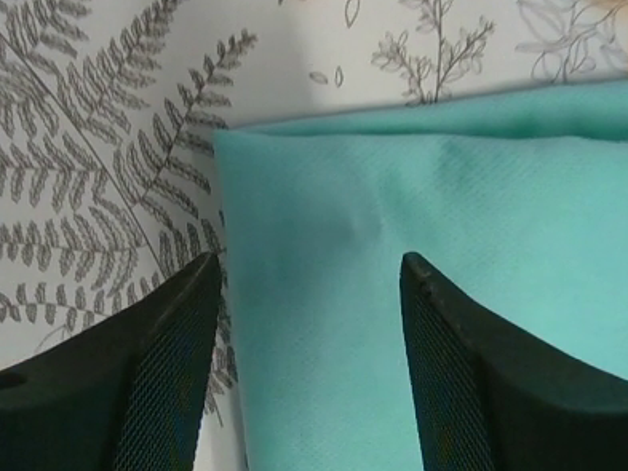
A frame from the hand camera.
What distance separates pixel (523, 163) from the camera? Its depth is about 16 cm.
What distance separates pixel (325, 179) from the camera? Its depth is about 16 cm.
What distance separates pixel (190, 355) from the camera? Its depth is about 11 cm.
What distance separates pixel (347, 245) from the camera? Its depth is about 17 cm.
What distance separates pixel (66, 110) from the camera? Its depth is about 16 cm.
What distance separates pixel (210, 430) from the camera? Its depth is about 20 cm.
